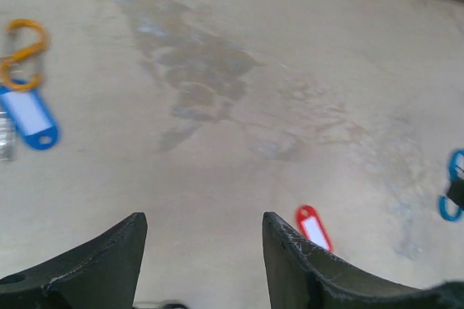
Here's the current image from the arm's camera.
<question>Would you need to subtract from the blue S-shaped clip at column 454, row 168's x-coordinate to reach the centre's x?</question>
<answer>Yes.</answer>
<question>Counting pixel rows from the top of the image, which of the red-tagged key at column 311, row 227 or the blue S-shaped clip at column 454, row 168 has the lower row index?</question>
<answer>The blue S-shaped clip.</answer>
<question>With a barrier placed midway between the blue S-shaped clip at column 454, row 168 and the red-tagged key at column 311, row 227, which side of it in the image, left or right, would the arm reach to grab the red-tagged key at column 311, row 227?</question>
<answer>Left.</answer>
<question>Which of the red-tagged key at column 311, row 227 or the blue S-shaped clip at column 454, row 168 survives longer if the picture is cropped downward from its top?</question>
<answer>The red-tagged key.</answer>
